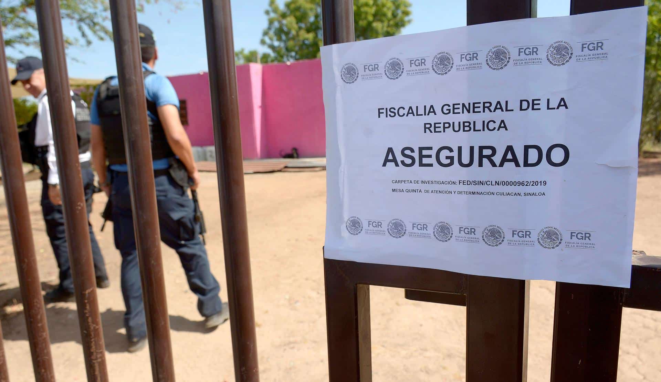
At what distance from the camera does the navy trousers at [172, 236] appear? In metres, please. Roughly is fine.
approximately 3.4m
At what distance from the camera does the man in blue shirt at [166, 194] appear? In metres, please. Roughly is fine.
approximately 3.3m
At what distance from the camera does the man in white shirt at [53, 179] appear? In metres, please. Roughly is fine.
approximately 3.7m
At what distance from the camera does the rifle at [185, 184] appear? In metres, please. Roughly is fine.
approximately 3.4m
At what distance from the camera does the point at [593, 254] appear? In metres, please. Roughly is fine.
approximately 1.5m
